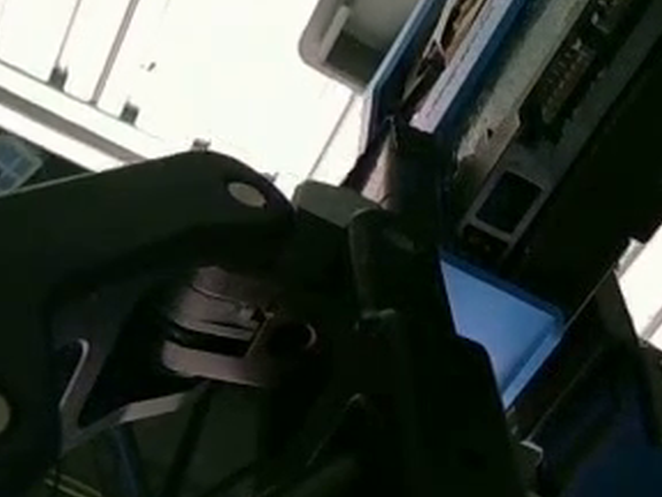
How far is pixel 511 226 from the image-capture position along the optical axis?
0.128 metres

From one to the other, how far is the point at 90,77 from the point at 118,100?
0.058 ft

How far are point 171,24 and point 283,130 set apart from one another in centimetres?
7.7

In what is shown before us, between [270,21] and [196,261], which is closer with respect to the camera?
[196,261]

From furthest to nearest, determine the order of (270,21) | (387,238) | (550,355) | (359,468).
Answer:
(270,21) > (550,355) > (387,238) > (359,468)

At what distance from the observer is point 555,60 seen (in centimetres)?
12.3

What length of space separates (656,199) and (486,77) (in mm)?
40

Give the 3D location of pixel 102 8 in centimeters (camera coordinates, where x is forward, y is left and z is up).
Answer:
(47.3, 11.3, 12.0)

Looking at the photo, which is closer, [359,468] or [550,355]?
[359,468]

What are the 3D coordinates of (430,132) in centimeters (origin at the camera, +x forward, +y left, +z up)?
(15.9, -1.8, 2.0)

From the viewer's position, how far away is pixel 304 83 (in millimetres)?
479

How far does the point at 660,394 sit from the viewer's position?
117 mm

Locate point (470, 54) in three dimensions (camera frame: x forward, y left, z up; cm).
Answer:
(15.7, -2.4, 3.4)

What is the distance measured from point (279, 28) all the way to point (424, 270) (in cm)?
37.2

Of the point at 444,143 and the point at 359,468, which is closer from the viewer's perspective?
the point at 359,468

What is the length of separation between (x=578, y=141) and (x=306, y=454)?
0.056m

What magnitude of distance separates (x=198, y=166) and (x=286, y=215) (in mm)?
12

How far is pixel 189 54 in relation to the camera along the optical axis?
47.8 centimetres

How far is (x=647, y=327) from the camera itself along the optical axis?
526 mm

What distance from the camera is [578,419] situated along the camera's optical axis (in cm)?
12.9

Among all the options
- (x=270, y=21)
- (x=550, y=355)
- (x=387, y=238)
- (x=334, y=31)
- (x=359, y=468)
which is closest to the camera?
(x=359, y=468)

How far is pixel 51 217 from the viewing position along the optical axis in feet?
0.318

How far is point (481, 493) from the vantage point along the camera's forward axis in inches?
3.15
